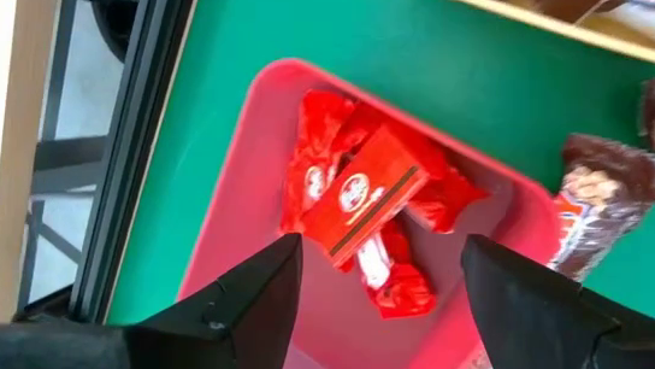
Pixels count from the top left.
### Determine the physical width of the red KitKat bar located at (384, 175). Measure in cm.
~3.1 cm

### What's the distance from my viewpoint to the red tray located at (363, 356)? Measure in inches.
~9.6 in

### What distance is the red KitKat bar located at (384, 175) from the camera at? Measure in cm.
~17.4 cm

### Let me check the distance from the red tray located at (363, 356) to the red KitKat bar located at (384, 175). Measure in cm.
~13.1 cm

